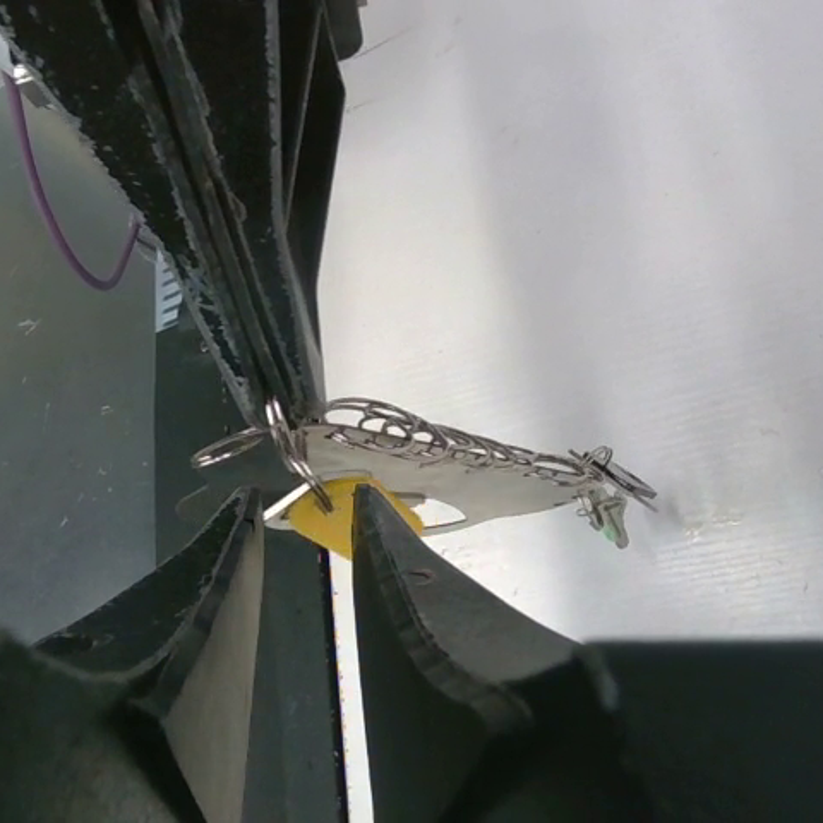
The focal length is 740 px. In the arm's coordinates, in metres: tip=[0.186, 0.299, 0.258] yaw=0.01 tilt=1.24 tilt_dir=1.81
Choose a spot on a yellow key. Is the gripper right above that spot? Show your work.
Yellow key: at (335, 520)
Spot straight below the gripper: (589, 581)
Gap right in the picture ≈ -0.009 m
Gap up in the picture ≈ 0.001 m
Picture right, in the arm's axes = (cos(yaw), sin(yaw)) = (cos(0.01), sin(0.01)) = (1.000, 0.010)
Picture up, in the arm's axes = (-sin(yaw), cos(yaw)) = (-0.010, 1.000)
Move = gap right × picture right + gap up × picture up = -0.009 × (1.000, 0.010) + 0.001 × (-0.010, 1.000) = (-0.009, 0.001) m
New position = tip + move = (0.186, 0.299) + (-0.009, 0.001) = (0.177, 0.300) m
Distance to move = √((-0.009)² + 0.001²) = 0.009 m
Lined up (within 0.02 m)? 0.009 < 0.02, so yes
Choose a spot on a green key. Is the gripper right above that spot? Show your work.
Green key: at (611, 530)
Spot straight below the gripper: (589, 581)
Gap right in the picture ≈ 0.014 m
Gap up in the picture ≈ 0.022 m
Picture right, in the arm's axes = (cos(yaw), sin(yaw)) = (cos(0.01), sin(0.01)) = (1.000, 0.010)
Picture up, in the arm's axes = (-sin(yaw), cos(yaw)) = (-0.010, 1.000)
Move = gap right × picture right + gap up × picture up = 0.014 × (1.000, 0.010) + 0.022 × (-0.010, 1.000) = (0.014, 0.022) m
New position = tip + move = (0.186, 0.299) + (0.014, 0.022) = (0.200, 0.321) m
Distance to move = √(0.014² + 0.022²) = 0.026 m
Lined up (within 0.02 m)? 0.026 ≥ 0.02, so no
